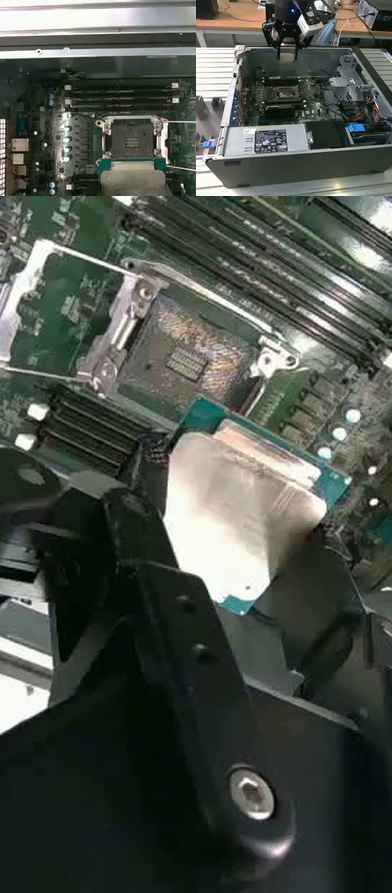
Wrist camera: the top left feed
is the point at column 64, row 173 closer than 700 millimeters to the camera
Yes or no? yes
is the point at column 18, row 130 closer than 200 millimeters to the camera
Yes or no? no
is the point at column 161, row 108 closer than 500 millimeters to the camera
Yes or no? yes
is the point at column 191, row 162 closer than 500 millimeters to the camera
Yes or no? yes
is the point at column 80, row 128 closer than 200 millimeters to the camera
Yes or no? no
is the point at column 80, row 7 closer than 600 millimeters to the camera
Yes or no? yes
